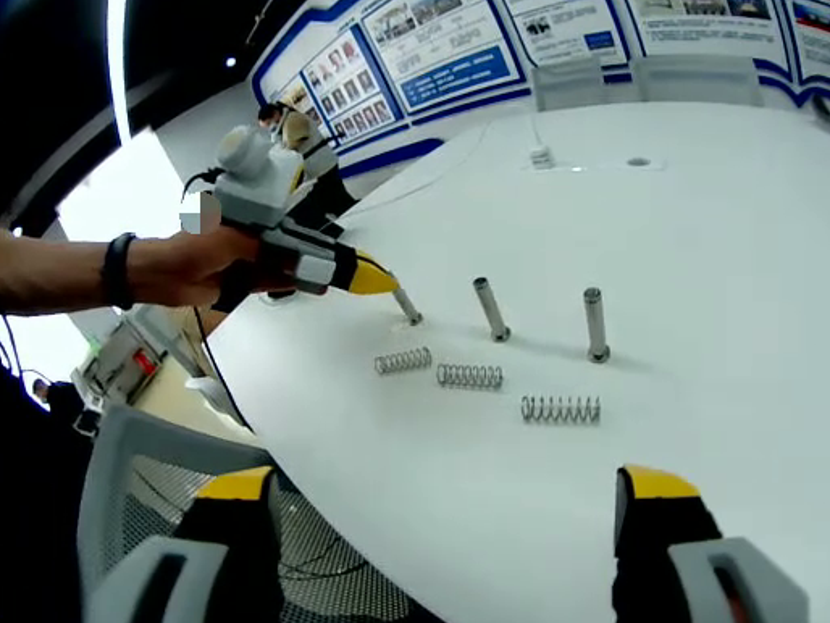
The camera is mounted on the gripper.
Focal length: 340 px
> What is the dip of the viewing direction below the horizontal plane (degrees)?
32
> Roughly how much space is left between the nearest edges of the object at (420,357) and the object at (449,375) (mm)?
17
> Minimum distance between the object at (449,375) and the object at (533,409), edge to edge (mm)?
25
